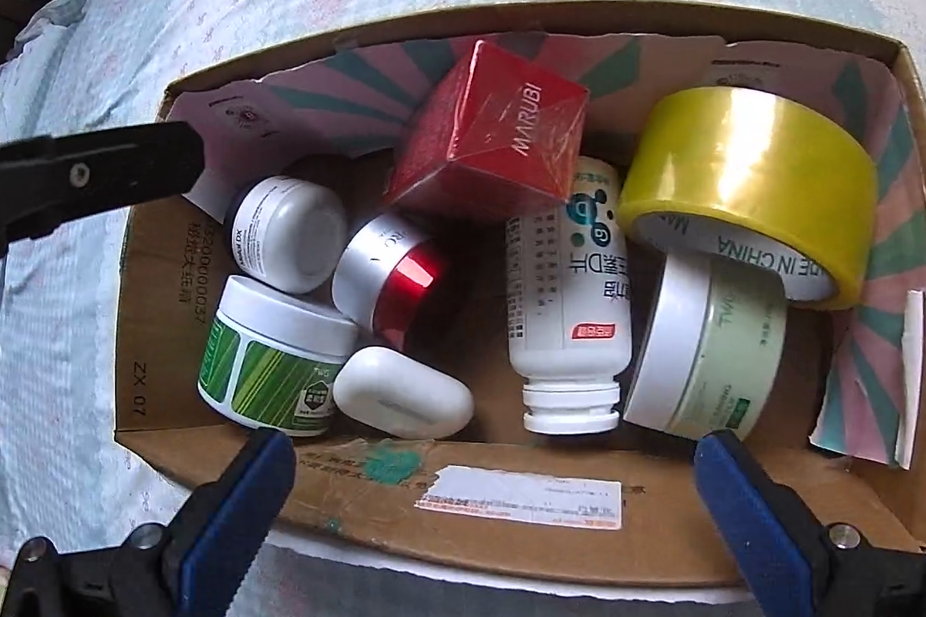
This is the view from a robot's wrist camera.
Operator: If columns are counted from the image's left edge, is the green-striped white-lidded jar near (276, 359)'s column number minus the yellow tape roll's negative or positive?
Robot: negative
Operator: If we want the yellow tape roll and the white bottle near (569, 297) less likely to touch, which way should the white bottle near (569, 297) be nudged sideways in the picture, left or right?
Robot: left
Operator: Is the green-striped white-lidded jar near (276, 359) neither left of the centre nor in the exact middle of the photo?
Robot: no
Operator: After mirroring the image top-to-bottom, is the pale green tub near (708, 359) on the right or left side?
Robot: right
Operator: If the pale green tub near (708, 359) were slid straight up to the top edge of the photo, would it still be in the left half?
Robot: no
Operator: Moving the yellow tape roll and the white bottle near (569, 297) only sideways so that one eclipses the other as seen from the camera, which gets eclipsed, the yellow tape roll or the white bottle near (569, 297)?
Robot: the white bottle
